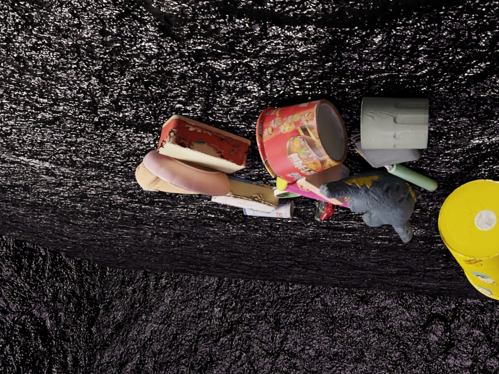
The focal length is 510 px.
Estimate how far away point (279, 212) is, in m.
1.39
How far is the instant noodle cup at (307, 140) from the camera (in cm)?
84.9
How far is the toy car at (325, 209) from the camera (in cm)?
135.8
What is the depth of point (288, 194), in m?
1.28
